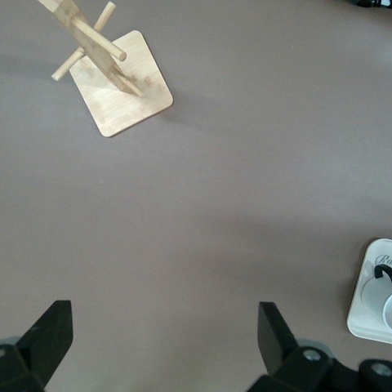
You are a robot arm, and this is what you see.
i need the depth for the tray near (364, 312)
680 mm
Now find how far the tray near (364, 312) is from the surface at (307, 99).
465 mm
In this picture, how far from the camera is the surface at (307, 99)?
646 mm
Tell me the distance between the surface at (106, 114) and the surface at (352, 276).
615 mm
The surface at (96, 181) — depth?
648 mm
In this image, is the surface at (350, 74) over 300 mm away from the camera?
yes
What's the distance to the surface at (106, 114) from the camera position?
629 mm
